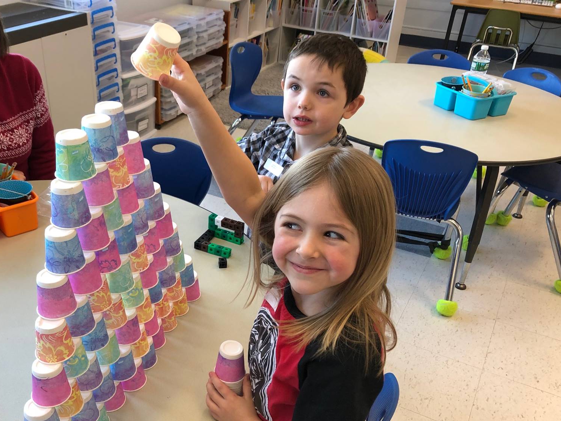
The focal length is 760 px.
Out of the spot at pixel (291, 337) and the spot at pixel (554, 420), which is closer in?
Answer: spot at pixel (291, 337)
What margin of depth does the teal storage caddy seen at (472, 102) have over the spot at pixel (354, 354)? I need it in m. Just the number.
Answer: 1.14
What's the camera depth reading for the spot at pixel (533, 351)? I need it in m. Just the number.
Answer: 1.96
